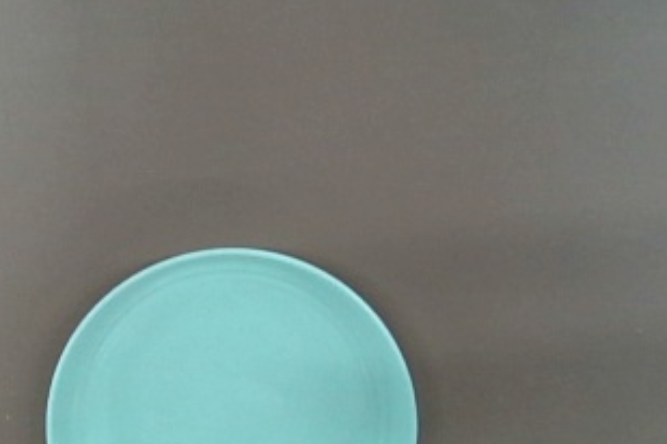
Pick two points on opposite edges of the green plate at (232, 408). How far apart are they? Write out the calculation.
True span ≈ 20.0 cm
Edge pixels: (48, 425), (415, 425)
Span in pixels = 415 - 48 = 367 px
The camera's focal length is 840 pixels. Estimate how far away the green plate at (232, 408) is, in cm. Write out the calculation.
Depth = focal length × true span / span in pixels = 840 × 20.0 / 367 = 45.8 cm
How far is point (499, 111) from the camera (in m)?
0.450
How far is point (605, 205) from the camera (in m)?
0.454
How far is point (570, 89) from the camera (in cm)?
44.7
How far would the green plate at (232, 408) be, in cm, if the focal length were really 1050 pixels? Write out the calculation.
Depth = focal length × true span / span in pixels = 1050 × 20.0 / 367 = 57.2 cm
